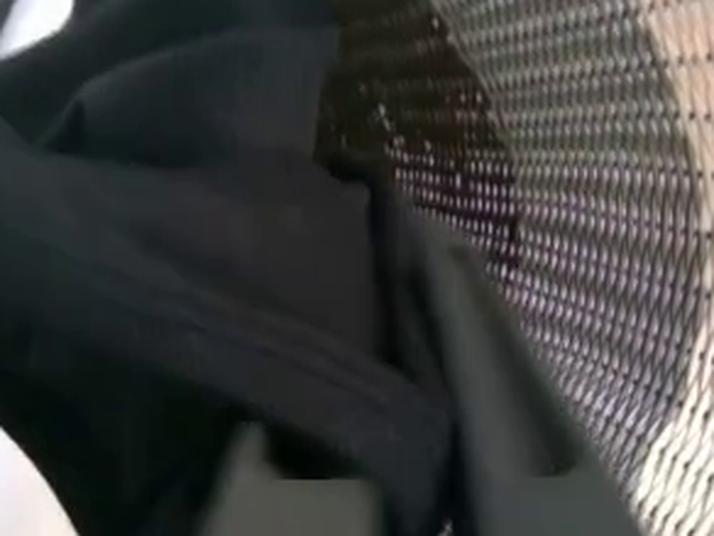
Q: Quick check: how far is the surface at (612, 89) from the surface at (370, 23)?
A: It comes to 15.5 centimeters.
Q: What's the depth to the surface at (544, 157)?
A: Close to 51.2 centimeters.
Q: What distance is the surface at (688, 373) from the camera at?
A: About 46.8 centimeters from the camera.
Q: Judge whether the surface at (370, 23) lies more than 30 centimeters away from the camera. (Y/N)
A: Y
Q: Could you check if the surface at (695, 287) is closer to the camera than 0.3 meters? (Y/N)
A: N
